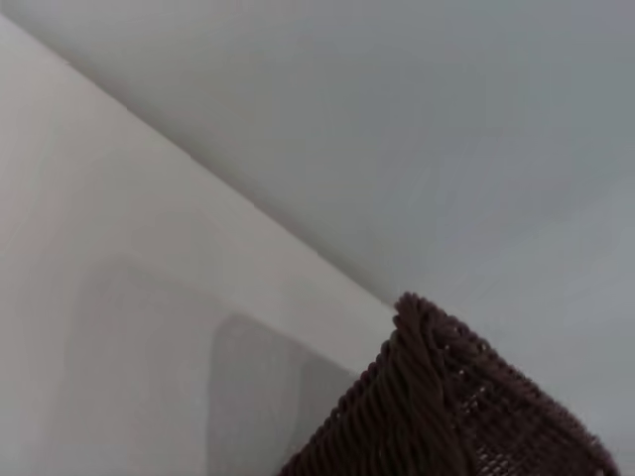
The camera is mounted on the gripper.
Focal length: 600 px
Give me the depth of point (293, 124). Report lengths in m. The camera is 0.359 meters from point (293, 124).
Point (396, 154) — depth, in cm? That's 38.4 centimeters.
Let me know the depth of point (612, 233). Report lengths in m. Looks like 0.465 meters.
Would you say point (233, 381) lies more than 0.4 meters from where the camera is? Nope.
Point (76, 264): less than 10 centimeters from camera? Nope.
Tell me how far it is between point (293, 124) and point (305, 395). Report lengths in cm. ~15.6 centimeters
